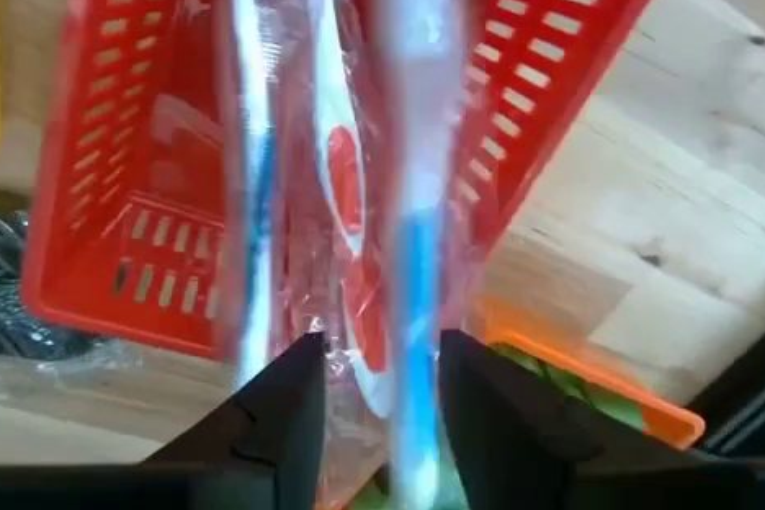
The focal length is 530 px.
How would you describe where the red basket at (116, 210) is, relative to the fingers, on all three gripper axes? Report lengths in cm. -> Left 8.3 cm; up 1.1 cm; forward 7.0 cm.
